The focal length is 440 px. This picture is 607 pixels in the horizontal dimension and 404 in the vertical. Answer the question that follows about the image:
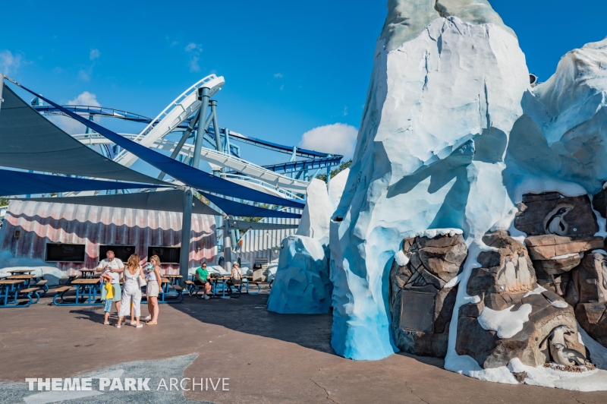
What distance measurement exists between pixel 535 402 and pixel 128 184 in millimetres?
11597

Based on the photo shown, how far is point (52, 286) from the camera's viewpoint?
1434cm

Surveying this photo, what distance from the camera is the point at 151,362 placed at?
4648 mm

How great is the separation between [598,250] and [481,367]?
1.86 metres

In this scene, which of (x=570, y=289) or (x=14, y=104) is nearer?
(x=570, y=289)

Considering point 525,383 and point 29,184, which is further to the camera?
point 29,184

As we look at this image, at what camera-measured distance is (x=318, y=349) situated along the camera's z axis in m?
5.48

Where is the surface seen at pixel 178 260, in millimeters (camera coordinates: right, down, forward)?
(-5106, 2406, 18047)

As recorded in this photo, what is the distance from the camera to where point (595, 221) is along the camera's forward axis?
4.95 m

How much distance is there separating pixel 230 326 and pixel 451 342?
3.57 meters

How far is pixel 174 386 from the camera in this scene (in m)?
3.89

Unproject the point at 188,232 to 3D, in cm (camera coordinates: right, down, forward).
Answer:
(-360, 96, 1383)

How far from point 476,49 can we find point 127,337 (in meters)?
6.03

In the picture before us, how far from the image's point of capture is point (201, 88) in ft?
49.4

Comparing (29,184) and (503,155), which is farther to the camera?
(29,184)

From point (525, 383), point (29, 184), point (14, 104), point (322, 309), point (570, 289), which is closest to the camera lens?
point (525, 383)

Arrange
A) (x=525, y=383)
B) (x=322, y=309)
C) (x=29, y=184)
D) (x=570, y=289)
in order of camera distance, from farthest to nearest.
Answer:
1. (x=29, y=184)
2. (x=322, y=309)
3. (x=570, y=289)
4. (x=525, y=383)

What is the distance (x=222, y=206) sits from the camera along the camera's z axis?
16.5 metres

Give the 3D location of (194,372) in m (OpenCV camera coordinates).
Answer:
(-1.07, 1.68, 4.35)

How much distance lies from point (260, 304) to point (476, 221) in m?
6.10

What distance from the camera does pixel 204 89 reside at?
14922 millimetres

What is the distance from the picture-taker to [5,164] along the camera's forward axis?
1042 centimetres

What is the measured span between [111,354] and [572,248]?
5258mm
